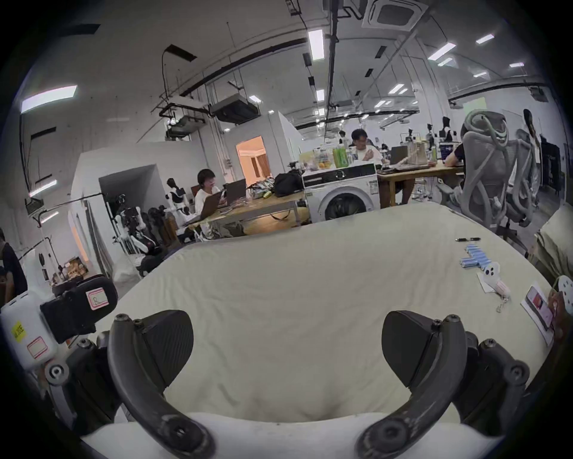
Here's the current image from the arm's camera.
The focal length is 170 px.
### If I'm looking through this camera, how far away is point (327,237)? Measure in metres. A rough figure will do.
approximately 0.83 metres

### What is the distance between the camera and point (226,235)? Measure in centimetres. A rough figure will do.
approximately 166 centimetres

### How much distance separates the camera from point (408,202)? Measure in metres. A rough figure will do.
approximately 1.75 metres

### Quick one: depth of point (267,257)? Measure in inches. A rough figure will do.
approximately 31 inches

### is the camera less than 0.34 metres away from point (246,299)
no

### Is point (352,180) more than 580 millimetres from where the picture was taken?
yes

